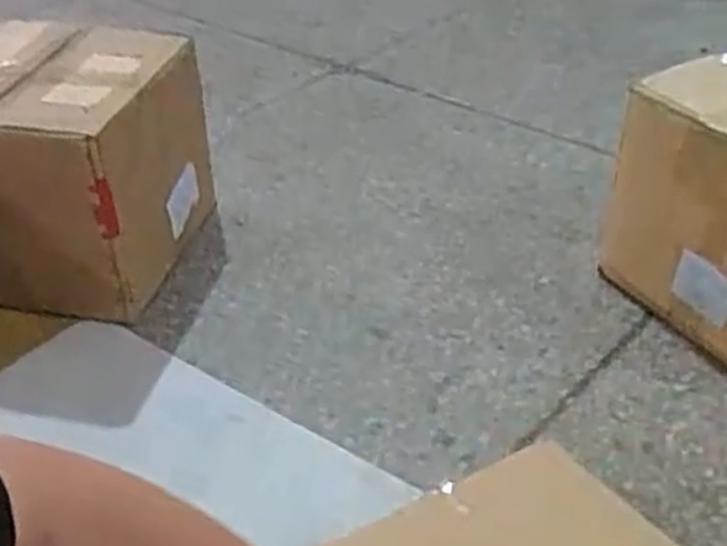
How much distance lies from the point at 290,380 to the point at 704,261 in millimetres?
624

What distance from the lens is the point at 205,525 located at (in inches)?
17.69

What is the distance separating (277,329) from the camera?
4.687 ft

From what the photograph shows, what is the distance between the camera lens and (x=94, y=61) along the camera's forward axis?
1.538 m

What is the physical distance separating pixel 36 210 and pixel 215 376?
1.217 ft

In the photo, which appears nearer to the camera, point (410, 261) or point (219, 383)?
point (219, 383)

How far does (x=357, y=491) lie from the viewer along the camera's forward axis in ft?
3.856

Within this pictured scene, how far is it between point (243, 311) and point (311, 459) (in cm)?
35.5

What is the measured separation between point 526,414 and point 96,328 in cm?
70.7

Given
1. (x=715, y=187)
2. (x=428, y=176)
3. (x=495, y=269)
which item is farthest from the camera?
(x=428, y=176)

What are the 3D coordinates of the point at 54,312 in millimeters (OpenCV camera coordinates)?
(-513, 66, 1475)

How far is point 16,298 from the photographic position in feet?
4.864

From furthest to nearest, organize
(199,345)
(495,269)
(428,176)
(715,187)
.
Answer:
1. (428,176)
2. (495,269)
3. (199,345)
4. (715,187)

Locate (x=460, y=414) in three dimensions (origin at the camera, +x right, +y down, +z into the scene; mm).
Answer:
(134, 196, 1255)

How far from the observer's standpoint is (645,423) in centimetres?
123.7

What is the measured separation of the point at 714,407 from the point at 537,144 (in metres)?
0.885

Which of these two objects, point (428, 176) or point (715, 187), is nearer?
point (715, 187)

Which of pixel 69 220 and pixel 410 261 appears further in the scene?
pixel 410 261

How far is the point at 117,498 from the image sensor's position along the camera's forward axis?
1.399 feet

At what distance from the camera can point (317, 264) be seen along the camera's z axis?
63.02 inches

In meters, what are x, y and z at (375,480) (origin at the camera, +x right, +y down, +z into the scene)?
(0.015, 0.268, 1.173)

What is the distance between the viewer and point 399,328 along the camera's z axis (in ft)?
4.699

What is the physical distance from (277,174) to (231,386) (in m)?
0.677
